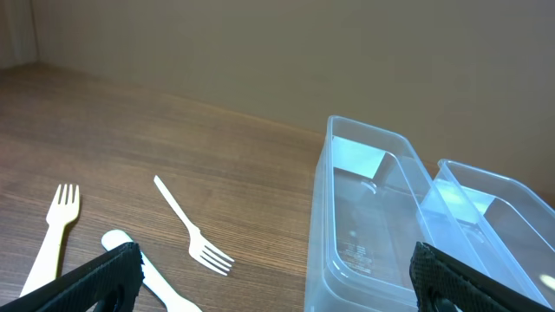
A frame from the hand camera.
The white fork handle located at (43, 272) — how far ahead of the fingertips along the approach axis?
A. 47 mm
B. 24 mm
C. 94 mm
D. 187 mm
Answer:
C
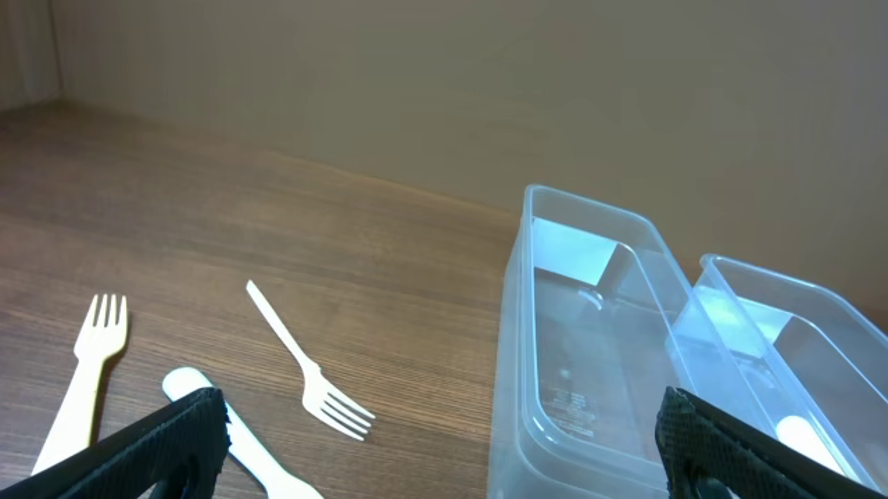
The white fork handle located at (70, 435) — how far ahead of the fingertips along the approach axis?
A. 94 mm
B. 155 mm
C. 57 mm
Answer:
A
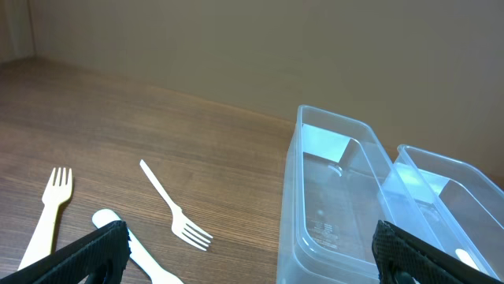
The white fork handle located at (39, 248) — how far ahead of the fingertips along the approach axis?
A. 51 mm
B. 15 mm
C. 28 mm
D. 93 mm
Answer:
D
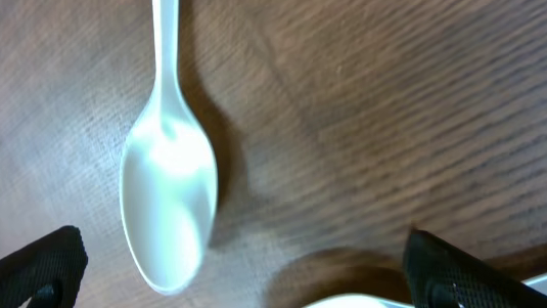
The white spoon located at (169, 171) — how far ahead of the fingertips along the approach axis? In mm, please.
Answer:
20 mm
